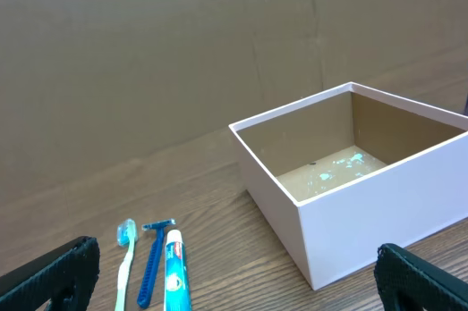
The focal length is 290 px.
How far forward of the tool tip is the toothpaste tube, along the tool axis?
11.5 cm

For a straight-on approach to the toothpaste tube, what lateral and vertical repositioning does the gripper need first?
left: 5.6 cm, then down: 16.9 cm

